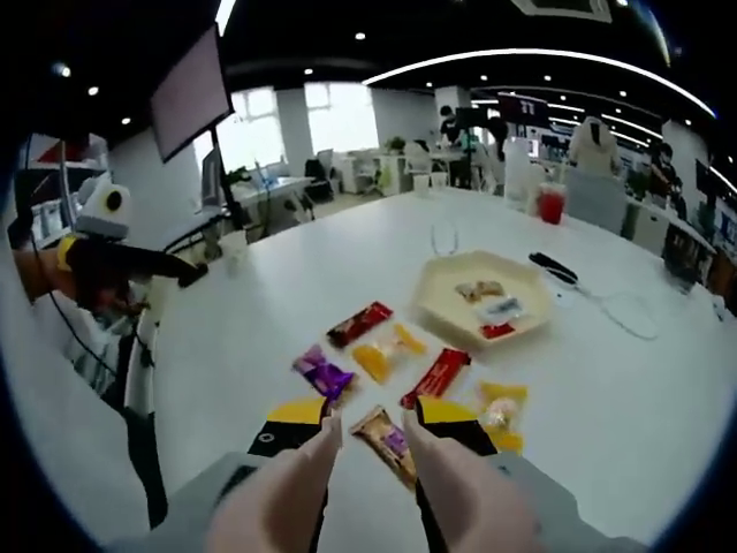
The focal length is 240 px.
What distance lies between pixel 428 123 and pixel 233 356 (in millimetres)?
7366

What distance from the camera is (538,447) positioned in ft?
0.490

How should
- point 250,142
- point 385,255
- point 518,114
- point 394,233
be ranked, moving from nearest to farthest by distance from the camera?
1. point 385,255
2. point 394,233
3. point 518,114
4. point 250,142

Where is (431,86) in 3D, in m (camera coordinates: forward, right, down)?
(4.672, 1.521, -5.195)

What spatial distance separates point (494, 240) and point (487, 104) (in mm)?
6621

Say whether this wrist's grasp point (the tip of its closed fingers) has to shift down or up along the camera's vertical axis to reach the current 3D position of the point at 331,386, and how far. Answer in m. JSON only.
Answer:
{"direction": "down", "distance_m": 0.050}

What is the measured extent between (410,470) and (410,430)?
4.54 inches

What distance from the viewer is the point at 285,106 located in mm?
3676

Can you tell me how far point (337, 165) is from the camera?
4617 mm

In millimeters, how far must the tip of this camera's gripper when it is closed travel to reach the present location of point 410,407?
111

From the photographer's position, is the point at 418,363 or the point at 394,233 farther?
the point at 394,233

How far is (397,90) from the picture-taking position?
15.677 ft

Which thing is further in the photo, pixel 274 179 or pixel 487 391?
pixel 274 179

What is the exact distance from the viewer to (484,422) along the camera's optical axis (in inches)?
7.12

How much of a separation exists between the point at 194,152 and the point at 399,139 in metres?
3.582

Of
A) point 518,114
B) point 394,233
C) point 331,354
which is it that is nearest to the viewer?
point 331,354

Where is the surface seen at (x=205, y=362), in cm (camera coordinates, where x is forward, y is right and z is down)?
(28.5, -24.7, 11.4)

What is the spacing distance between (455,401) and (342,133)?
570.1 centimetres

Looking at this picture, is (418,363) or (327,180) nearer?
(418,363)

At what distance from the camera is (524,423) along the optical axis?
0.176 m

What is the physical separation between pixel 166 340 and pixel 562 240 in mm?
936

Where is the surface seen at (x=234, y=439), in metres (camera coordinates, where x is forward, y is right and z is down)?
(0.189, -0.147, 0.163)

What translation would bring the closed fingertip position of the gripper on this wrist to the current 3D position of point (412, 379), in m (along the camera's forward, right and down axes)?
(0.119, 0.032, 0.046)

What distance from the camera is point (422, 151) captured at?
119.11 inches

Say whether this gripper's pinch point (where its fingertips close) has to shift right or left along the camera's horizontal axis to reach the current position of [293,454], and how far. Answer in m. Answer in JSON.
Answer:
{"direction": "left", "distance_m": 0.035}

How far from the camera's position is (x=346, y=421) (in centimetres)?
21.2

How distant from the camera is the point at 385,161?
374.0cm
